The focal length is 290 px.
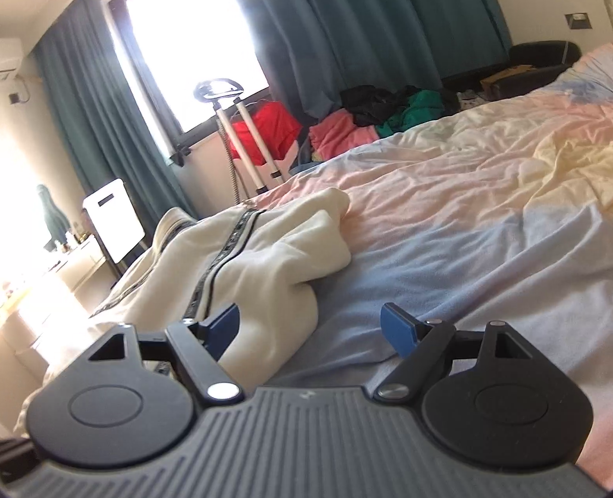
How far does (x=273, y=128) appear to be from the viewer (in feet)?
4.079

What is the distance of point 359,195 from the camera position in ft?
1.505

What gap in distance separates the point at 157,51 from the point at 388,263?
200.2cm

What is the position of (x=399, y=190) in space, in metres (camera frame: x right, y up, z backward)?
(0.140, 0.087, -0.416)

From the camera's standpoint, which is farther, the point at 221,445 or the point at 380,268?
the point at 380,268

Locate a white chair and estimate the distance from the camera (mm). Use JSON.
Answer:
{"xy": [113, 223], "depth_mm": 1206}

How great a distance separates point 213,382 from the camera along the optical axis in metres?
0.062

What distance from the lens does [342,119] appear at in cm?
130.3

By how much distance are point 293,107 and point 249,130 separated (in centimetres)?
32.0

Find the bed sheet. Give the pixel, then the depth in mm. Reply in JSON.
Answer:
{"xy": [481, 215], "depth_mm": 287}

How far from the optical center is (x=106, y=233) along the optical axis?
1152 millimetres

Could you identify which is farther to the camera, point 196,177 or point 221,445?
point 196,177

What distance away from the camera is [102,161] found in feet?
5.210

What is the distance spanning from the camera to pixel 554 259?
184 millimetres

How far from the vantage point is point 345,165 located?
567mm

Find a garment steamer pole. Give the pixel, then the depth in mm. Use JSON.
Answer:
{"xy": [255, 135], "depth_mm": 1241}

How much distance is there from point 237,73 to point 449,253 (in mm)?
1699

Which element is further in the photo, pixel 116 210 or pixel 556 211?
pixel 116 210

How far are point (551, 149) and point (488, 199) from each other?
0.197 meters

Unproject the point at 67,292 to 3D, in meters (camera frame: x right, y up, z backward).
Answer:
(-1.120, -0.215, -1.010)
